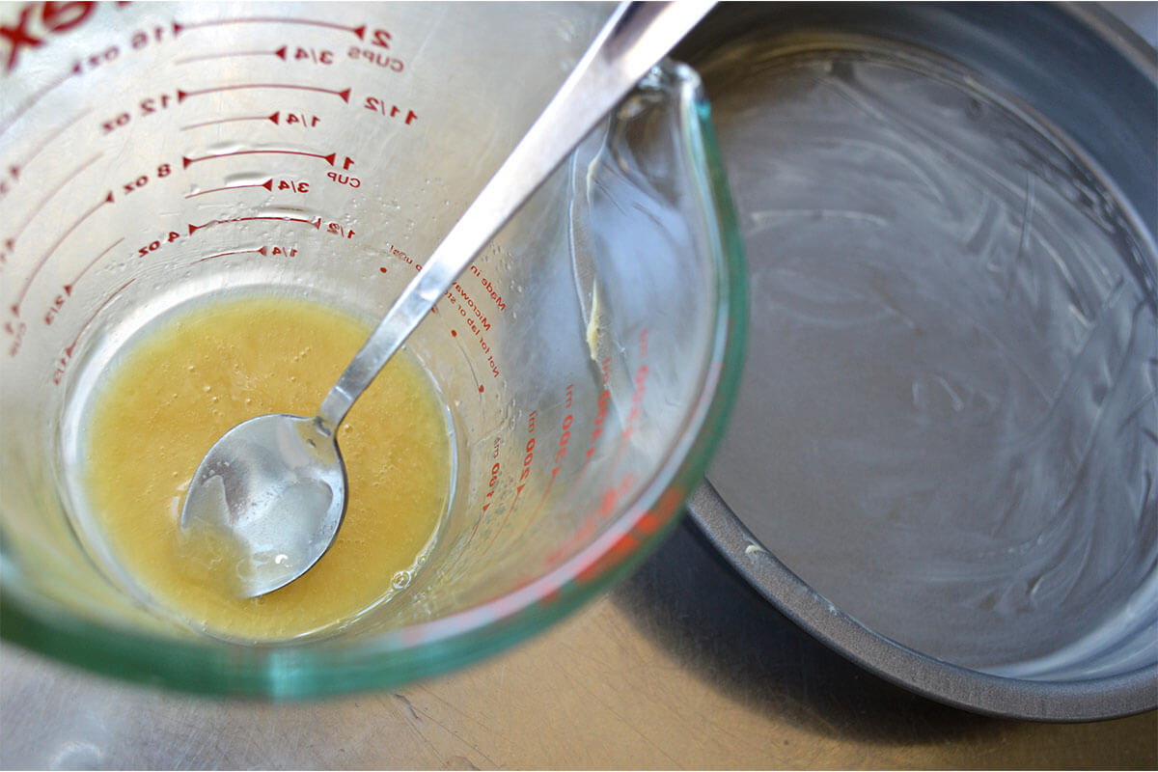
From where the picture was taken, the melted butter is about 0.339 m away.
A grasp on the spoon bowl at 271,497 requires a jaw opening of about 0.034 m.
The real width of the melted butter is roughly 0.084 m.
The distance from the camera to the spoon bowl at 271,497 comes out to 0.329 m.
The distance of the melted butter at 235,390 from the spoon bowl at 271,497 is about 0.028 m.
